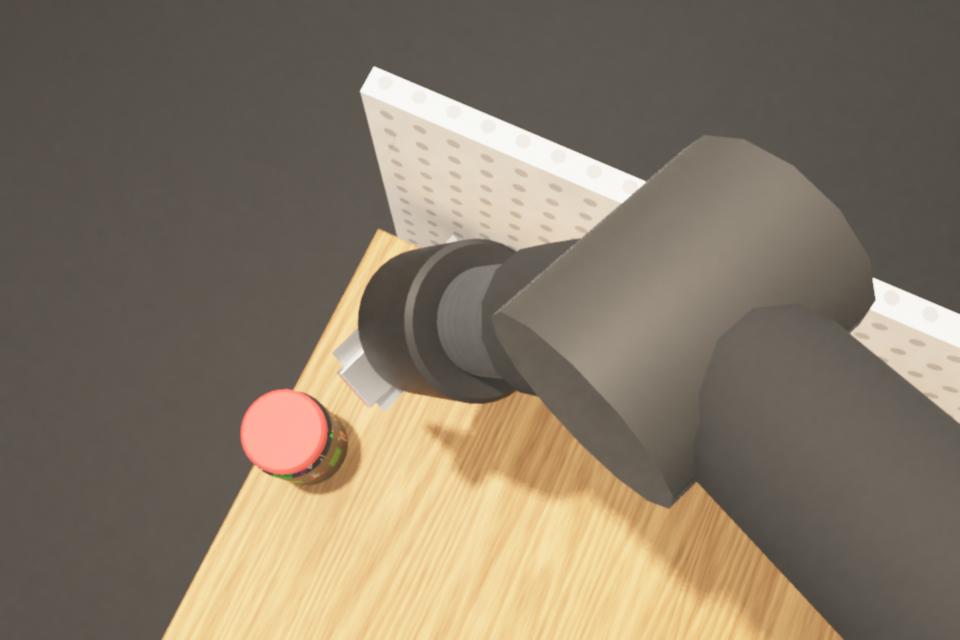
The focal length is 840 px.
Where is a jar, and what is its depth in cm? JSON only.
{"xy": [294, 437], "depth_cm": 56.2}
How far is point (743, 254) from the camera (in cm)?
22.1
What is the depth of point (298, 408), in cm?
56.7
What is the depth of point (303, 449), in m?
0.560
